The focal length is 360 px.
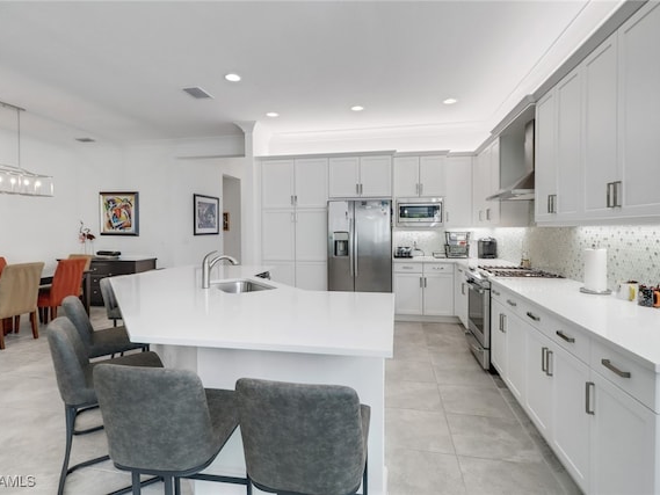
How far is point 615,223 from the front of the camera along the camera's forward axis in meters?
2.08

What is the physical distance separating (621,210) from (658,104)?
1.78 feet

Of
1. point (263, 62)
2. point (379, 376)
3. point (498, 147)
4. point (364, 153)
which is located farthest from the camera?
point (364, 153)

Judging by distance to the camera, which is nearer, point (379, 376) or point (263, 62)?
point (379, 376)

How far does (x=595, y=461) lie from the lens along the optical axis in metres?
1.61

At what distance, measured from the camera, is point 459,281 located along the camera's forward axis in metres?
4.87

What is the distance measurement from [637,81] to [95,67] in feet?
13.6

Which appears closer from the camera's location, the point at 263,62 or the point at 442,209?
the point at 263,62

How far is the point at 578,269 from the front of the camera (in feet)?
9.84

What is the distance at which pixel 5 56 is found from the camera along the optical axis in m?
3.13

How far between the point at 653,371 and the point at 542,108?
8.05ft

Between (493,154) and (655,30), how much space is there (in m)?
2.68

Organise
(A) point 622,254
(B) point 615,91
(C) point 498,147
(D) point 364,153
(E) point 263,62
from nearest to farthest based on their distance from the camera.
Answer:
(B) point 615,91 → (A) point 622,254 → (E) point 263,62 → (C) point 498,147 → (D) point 364,153

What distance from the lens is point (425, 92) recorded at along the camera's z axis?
406 cm

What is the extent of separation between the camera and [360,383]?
5.45 ft

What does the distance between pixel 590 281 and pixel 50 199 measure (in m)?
7.41

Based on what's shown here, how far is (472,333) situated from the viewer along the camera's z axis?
3956 millimetres

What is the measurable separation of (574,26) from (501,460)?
10.1ft

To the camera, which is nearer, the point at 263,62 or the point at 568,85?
the point at 568,85

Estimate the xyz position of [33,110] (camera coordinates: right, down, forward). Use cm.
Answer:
(-372, -172, 450)

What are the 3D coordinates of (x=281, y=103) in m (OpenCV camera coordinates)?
(-0.59, -1.73, 4.35)

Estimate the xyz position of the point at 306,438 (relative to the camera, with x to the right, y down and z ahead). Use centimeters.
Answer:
(-7, 56, 106)

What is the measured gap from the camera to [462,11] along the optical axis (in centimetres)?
257
